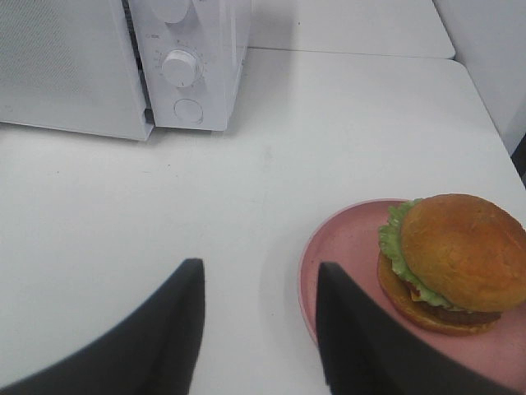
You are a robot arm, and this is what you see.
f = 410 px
Q1. The burger at pixel x=452, y=260, left of the hand or right of it? Use a full sentence.
A1. Compared with the jaws, the burger at pixel x=452, y=260 is off to the right.

Q2. What's the sideways correction so the jaws line up with the pink plate at pixel x=337, y=246? Roughly is fine. Use a full sentence.
A2. The lateral move that lines the hand up with the pink plate at pixel x=337, y=246 is 79 mm to the right.

Q3. After a 380 mm push forward along its pointing axis, is the end effector still shy of the pink plate at pixel x=337, y=246?
A3. No

Q4. Would moving the gripper 300 mm in its pointing direction leave it still before the burger at pixel x=452, y=260?
A4. No

